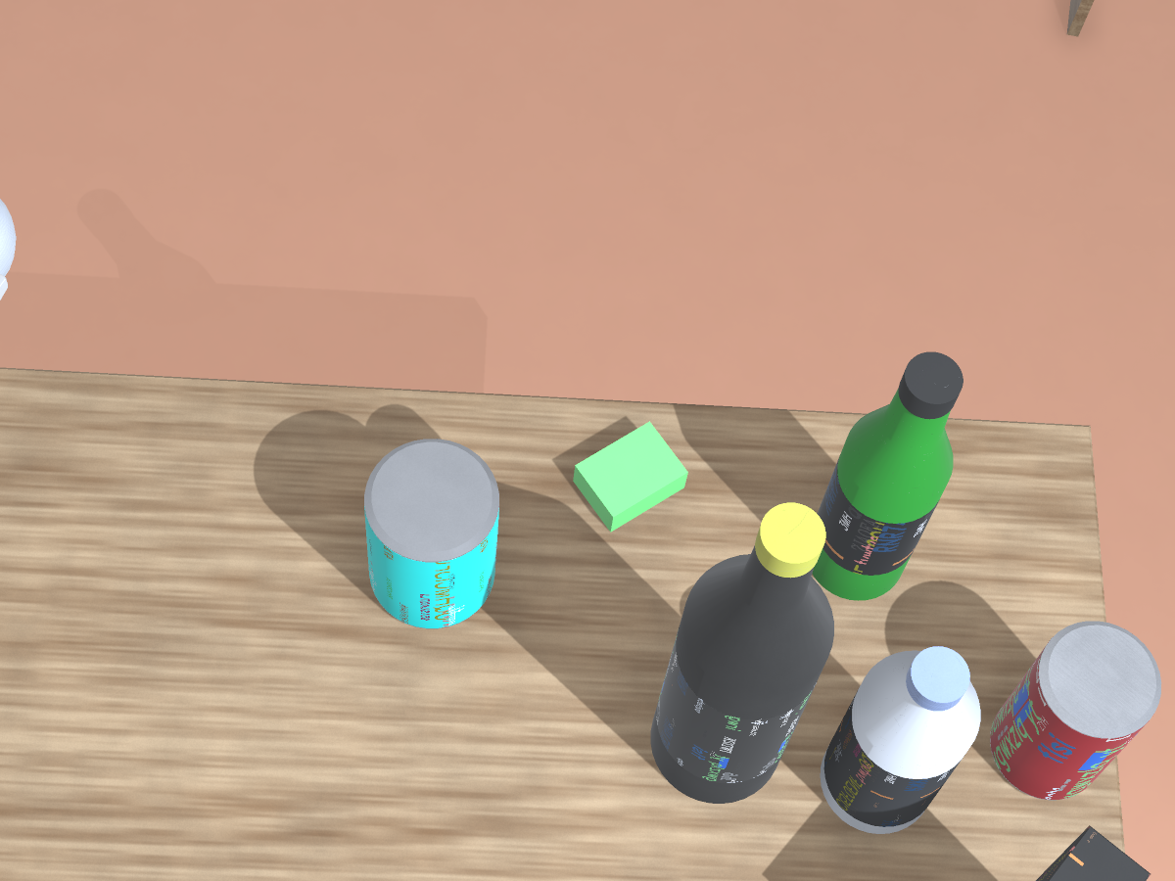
### Checking: how far is the bottle located at (888, 483) from my camera right now?
3.8 feet

### The can located at (432, 533): more than 1.7 feet from the lens or not? Write 1 for yes and 0 for no.
1

### Estimate the distance that separates the bottle located at (888, 483) and the block located at (630, 476).
0.6 feet

### what is distance of the spot at (1028, 793) to the camera
4.1 feet

### How far do you reckon the can located at (432, 533) is from the spot at (680, 682)?
0.5 feet

